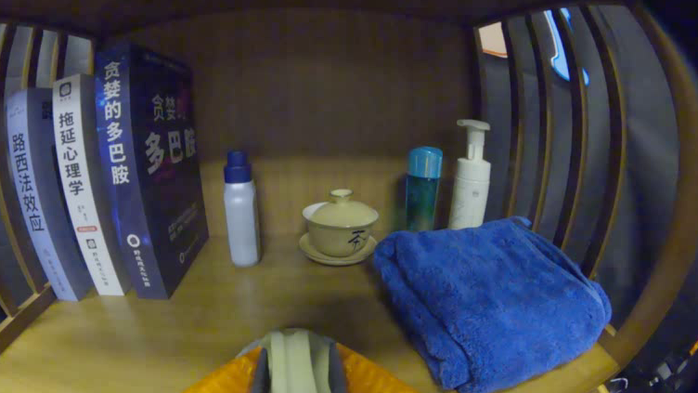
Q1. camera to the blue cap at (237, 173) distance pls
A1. ~287 mm.

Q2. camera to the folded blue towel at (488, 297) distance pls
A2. ~179 mm.

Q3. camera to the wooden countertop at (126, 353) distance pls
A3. ~151 mm.

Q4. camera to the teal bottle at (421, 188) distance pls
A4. ~333 mm.

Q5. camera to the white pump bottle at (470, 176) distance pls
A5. ~347 mm.

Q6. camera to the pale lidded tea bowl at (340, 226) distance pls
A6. ~293 mm.

